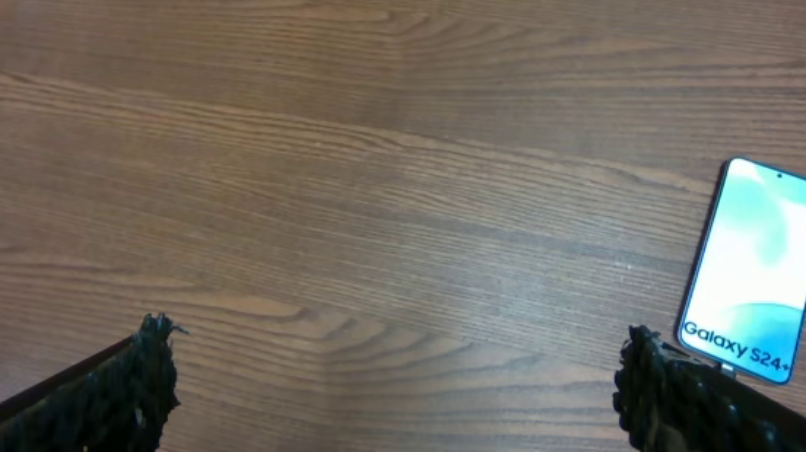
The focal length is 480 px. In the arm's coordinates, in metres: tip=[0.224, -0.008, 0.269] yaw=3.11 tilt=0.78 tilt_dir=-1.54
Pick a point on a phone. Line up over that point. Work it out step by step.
Phone: at (767, 226)
Going straight down, the gripper lands at: (425, 352)
Error right in the picture ~ 0.261 m
Error up in the picture ~ 0.091 m
Picture right, in the arm's axes = (cos(yaw), sin(yaw)) = (cos(3.11), sin(3.11)) = (-1.000, 0.032)
Picture up, in the arm's axes = (-sin(yaw), cos(yaw)) = (-0.032, -1.000)
Move = error right * picture right + error up * picture up = 0.261 * (-1.000, 0.032) + 0.091 * (-0.032, -1.000) = (-0.264, -0.083) m
Target = tip + move = (0.224, -0.008) + (-0.264, -0.083) = (-0.040, -0.091) m
Length of the move = sqrt((-0.264)**2 + (-0.083)**2) = 0.277 m
Lined up before moving (within 0.02 m)? 0.277 >= 0.02, so no
